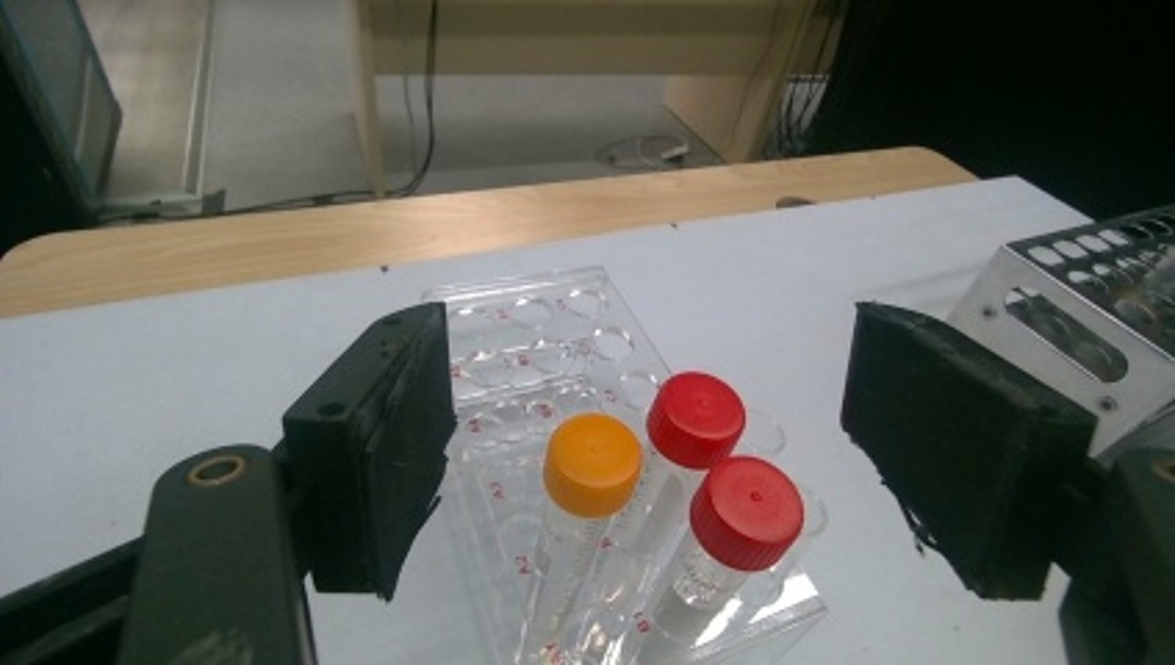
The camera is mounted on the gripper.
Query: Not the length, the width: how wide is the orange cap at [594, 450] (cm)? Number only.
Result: 2.0
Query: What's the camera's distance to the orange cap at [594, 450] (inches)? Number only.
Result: 5.1
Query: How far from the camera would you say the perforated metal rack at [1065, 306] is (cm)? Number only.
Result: 30.2
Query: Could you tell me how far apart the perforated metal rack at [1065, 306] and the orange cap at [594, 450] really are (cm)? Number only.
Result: 29.9
